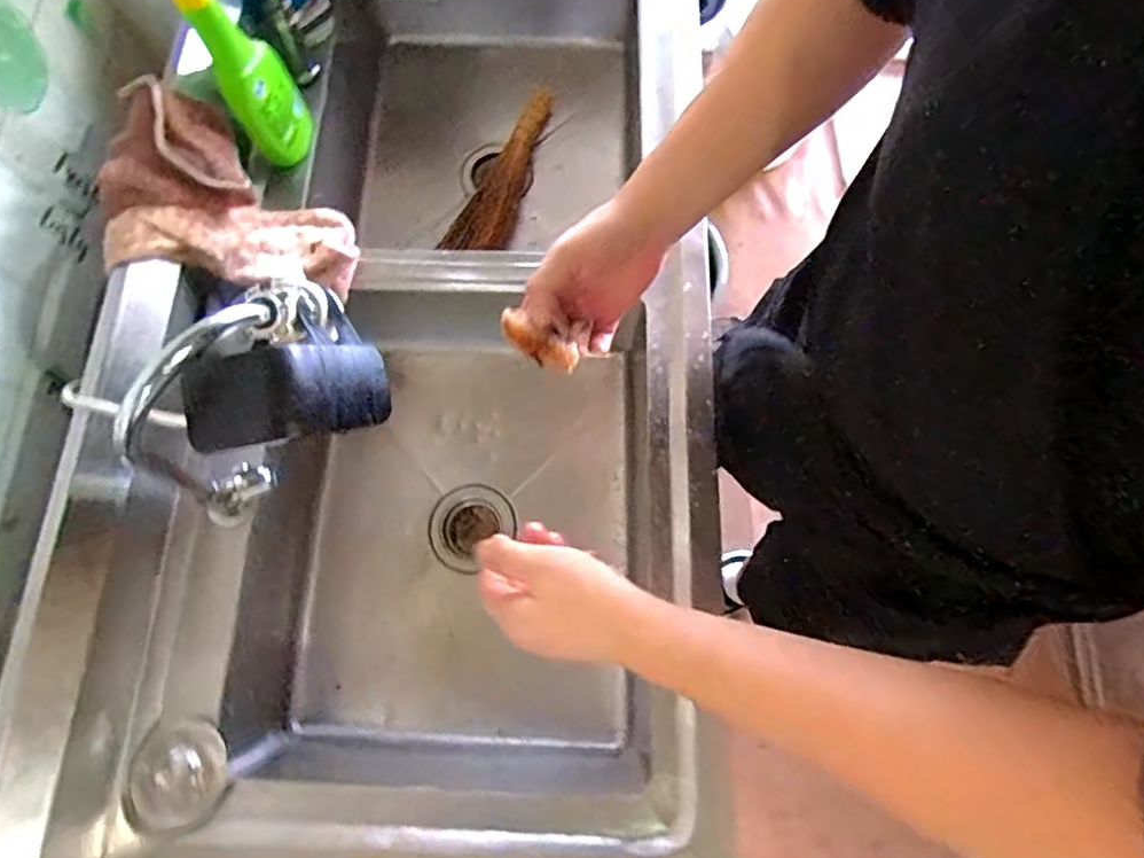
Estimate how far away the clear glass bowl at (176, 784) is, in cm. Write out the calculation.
Edges: (176, 721), (176, 834)
Real size: about 10.3 cm
Size in pixels = 834 - 721 = 113 px
Focal length: about 660 px
Depth = focal length * real size / size in pixels = 660 * 10.3 / 113 = 60.2 cm
